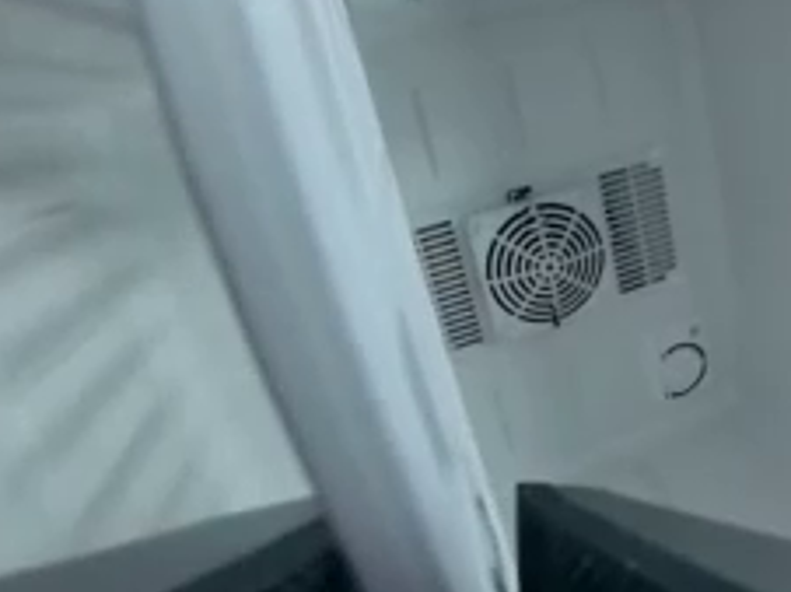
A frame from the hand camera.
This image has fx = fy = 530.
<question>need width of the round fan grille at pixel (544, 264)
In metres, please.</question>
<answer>0.078 m wide.</answer>
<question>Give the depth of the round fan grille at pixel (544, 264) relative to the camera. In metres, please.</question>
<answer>0.329 m, roughly.</answer>
